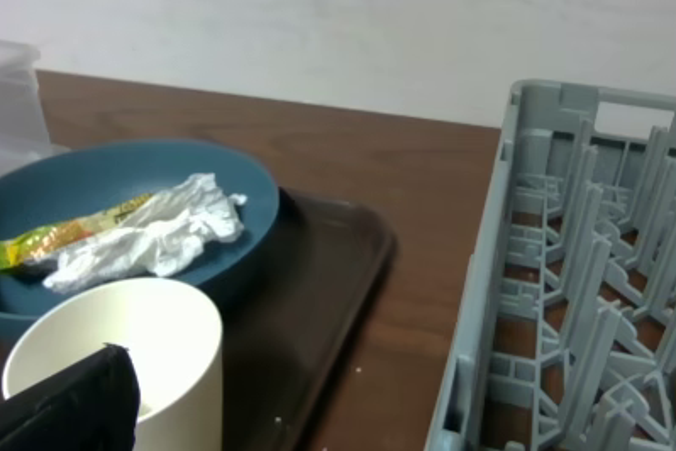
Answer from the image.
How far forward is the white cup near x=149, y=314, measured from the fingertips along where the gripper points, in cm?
About 11.9 centimetres.
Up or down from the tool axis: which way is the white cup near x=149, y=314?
Down.
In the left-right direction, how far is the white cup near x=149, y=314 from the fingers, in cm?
10.7 centimetres left.
